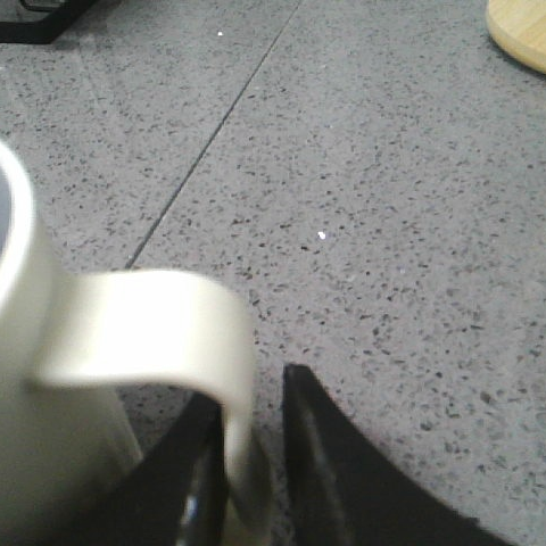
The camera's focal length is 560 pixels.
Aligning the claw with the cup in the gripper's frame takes 0.03 m to the left and 0.04 m up.
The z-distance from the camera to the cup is 0.06 m.
